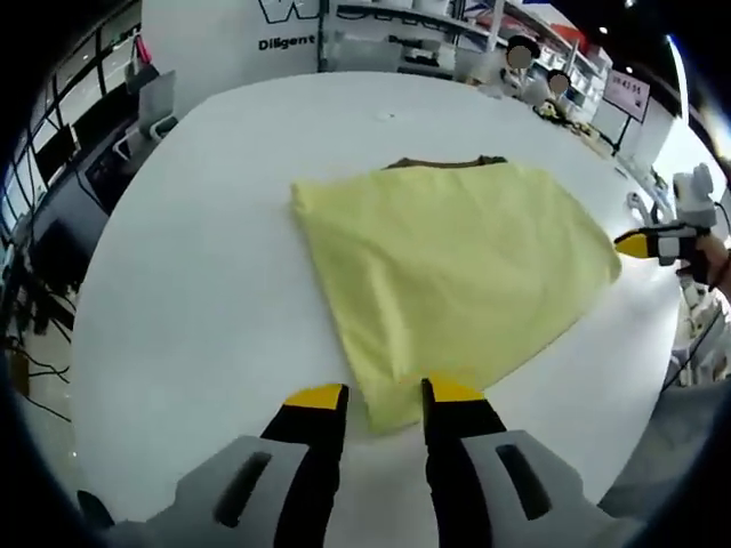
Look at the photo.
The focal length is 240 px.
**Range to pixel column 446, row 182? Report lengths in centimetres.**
Its depth is about 22.5 centimetres.

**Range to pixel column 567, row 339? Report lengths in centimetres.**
Its depth is about 14.5 centimetres.

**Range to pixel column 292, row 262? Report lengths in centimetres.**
Its depth is about 17.1 centimetres.

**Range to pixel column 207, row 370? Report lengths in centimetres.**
Its depth is about 12.0 centimetres.

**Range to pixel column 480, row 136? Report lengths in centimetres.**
Its depth is about 35.8 centimetres.

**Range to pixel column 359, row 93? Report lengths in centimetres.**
Its depth is about 45.4 centimetres.

